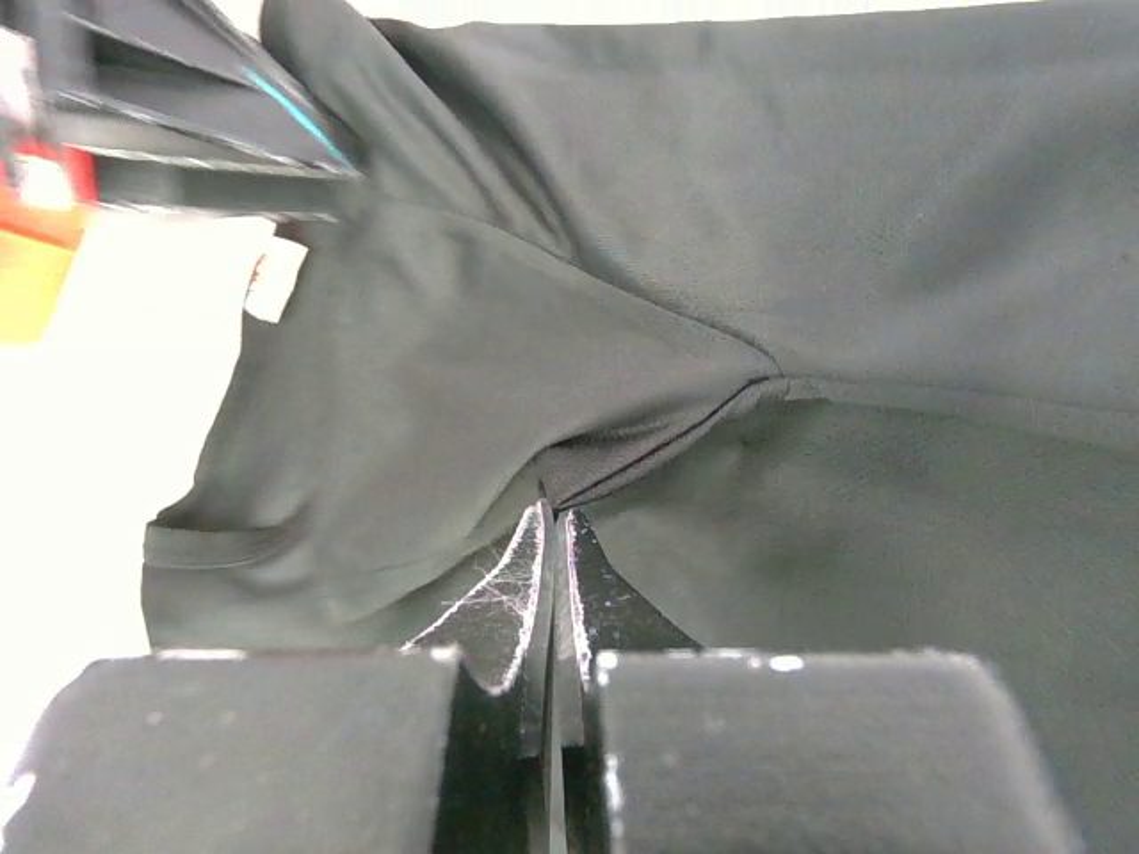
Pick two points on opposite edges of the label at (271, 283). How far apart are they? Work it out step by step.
Actual size: about 3.4 cm
Endpoints: (259, 320), (287, 239)
Apparent size = sqrt((287 - 259)^2 + (320 - 239)^2) = 86 px
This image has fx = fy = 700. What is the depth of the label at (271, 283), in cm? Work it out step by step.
Distance = focal length * actual size / apparent size = 700 * 3.4 / 86 = 27.7 cm
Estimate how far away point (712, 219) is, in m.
0.196
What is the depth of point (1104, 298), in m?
0.155
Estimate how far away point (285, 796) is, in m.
0.030
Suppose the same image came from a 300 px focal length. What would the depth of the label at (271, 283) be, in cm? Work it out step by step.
Distance = focal length * actual size / apparent size = 300 * 3.4 / 86 = 11.9 cm
